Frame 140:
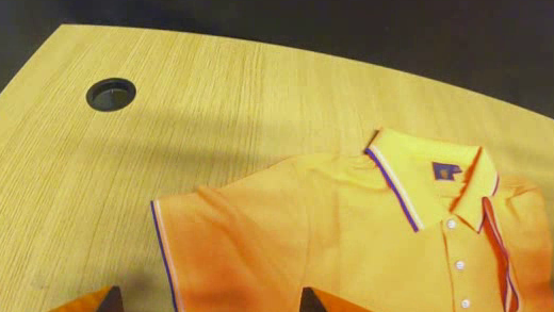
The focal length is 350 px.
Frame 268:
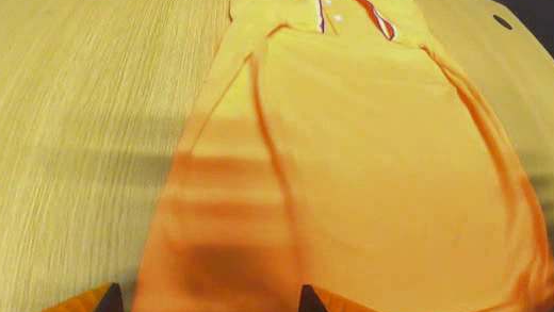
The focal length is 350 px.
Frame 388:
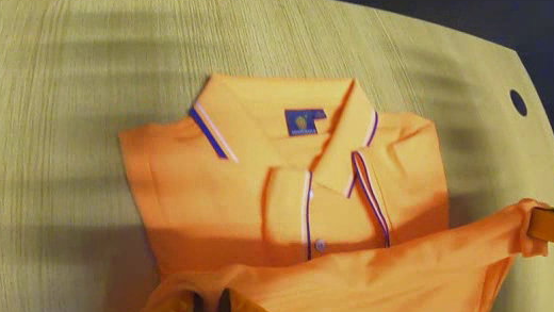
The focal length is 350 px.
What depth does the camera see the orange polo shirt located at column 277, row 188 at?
256 millimetres.
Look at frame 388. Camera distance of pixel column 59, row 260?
186 millimetres.
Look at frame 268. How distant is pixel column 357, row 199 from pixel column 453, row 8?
584 millimetres.
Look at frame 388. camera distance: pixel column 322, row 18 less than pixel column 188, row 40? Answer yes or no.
No.
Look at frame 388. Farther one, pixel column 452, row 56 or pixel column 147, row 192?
Pixel column 452, row 56.
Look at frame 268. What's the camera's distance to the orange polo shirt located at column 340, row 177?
266 millimetres.
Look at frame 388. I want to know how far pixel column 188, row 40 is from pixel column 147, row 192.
165 millimetres.
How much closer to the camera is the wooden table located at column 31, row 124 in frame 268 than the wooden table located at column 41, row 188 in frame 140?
35 millimetres.
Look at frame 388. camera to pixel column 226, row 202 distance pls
243 millimetres.
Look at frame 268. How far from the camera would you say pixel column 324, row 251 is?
226 millimetres.
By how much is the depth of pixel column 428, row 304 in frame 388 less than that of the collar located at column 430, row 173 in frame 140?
106 millimetres.
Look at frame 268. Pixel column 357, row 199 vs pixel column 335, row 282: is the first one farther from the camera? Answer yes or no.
Yes.
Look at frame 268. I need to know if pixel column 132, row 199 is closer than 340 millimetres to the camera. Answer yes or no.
Yes.
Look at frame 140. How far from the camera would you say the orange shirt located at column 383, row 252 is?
300 millimetres.
